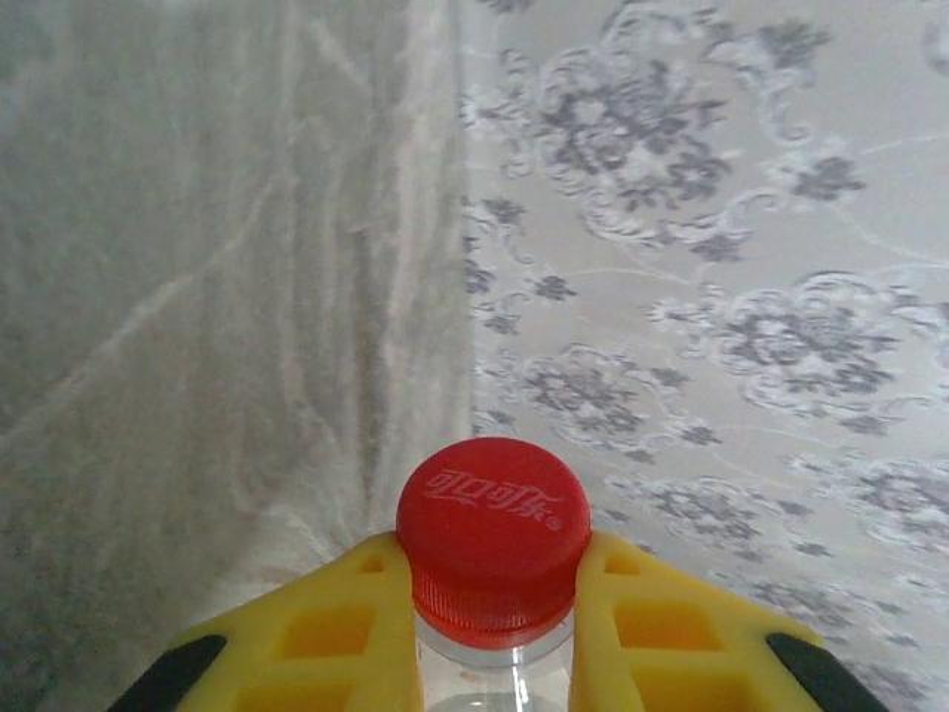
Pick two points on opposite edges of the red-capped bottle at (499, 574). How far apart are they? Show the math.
Actual size ≈ 2.3 cm
Opposite edges: (412, 574), (574, 574)
Apparent size = 574 - 412 = 162 px
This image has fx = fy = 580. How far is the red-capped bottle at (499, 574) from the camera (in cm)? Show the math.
Distance from the camera = focal length × actual size / apparent size = 580 × 2.3 / 162 = 8.2 cm
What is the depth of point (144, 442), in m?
0.065
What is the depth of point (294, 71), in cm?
7.2
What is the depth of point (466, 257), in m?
0.204
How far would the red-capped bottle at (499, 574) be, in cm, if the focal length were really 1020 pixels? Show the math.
Distance from the camera = focal length × actual size / apparent size = 1020 × 2.3 / 162 = 14.5 cm
